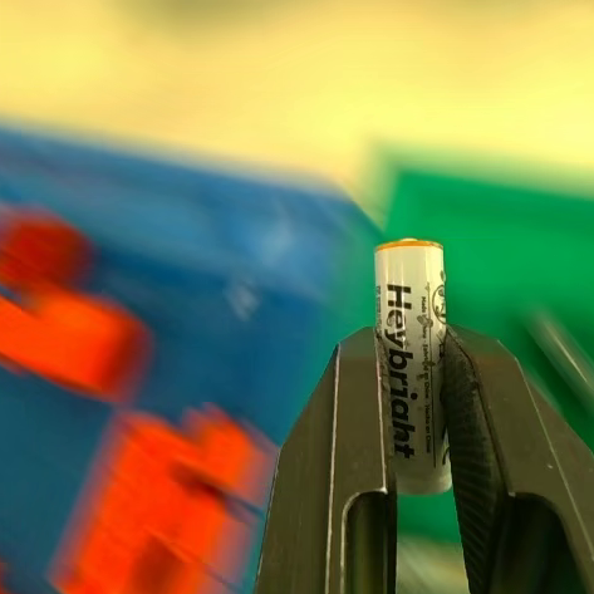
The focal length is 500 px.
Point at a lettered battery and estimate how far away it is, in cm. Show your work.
Pixel: (411, 295)
Endpoints: (408, 239), (416, 492)
Size in pixels = sqrt((416 - 408)^2 + (492 - 239)^2) = 253 px
Physical size: about 4.6 cm
Depth = focal length * physical size / size in pixels = 500 * 4.6 / 253 = 9.1 cm
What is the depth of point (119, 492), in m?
0.17
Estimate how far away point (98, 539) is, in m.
0.17
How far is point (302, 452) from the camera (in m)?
0.06
